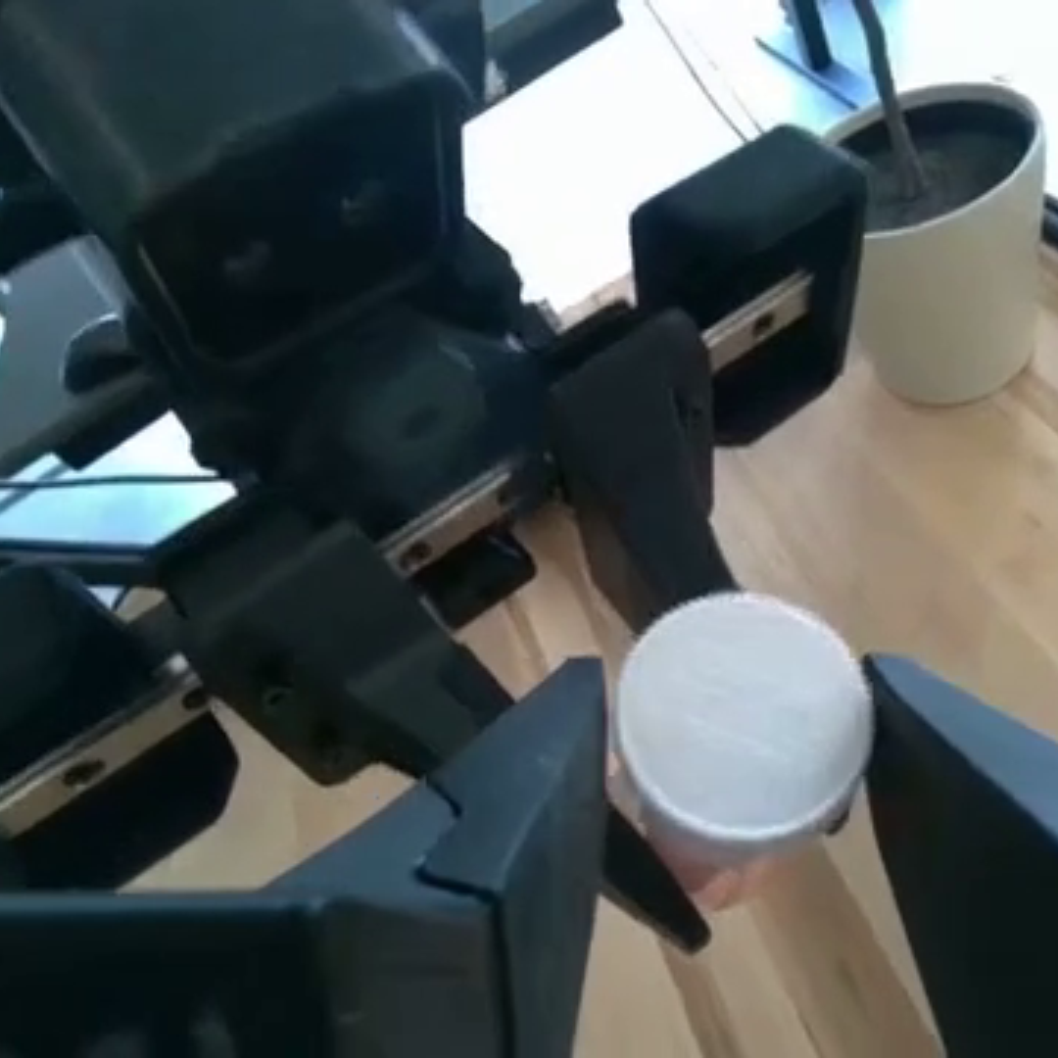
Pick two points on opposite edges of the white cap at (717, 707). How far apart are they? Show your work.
Physical span ≈ 2.8 cm
Edge pixels: (653, 627), (820, 836)
Apparent span = sqrt((820 - 653)^2 + (836 - 627)^2) = 268 px
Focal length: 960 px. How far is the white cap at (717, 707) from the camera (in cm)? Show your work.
Depth = focal length * physical span / apparent span = 960 * 2.8 / 268 = 10.0 cm
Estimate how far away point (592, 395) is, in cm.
15.5
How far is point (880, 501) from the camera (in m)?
0.548
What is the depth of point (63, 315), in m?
1.045
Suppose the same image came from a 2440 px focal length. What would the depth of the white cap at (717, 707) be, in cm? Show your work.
Depth = focal length * physical span / apparent span = 2440 * 2.8 / 268 = 25.5 cm
